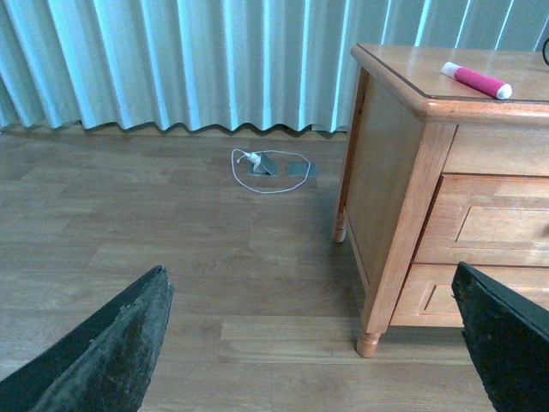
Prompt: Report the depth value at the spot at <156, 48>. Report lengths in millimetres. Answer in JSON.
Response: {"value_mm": 1400}

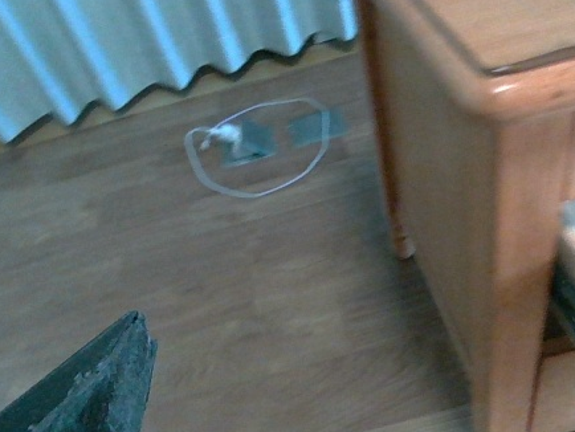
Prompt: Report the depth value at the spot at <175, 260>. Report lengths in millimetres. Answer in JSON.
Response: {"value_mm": 979}

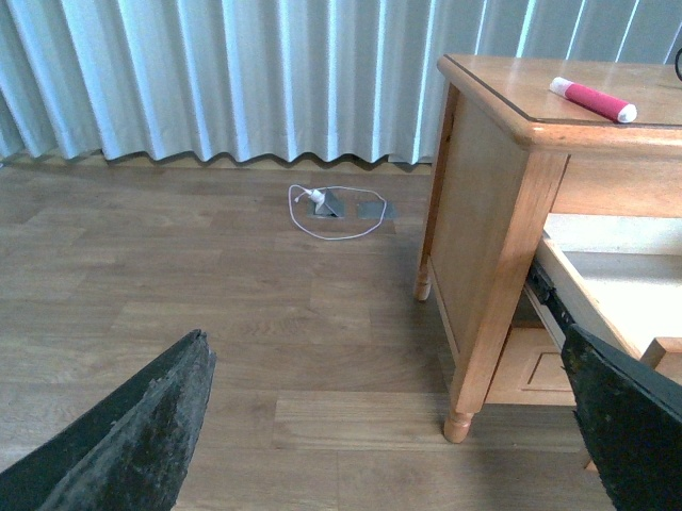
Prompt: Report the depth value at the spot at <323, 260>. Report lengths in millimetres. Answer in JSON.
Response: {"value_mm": 1113}

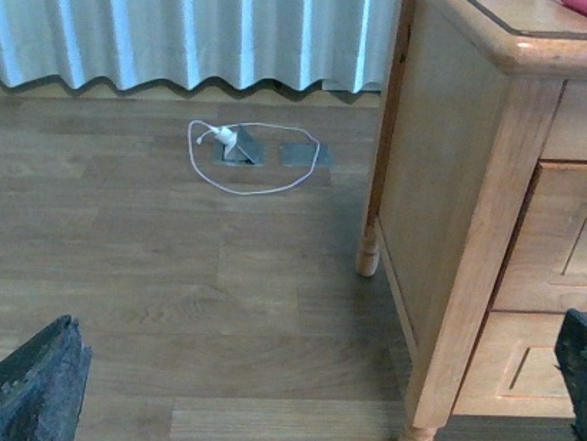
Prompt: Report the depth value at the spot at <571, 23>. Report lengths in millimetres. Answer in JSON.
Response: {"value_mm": 405}

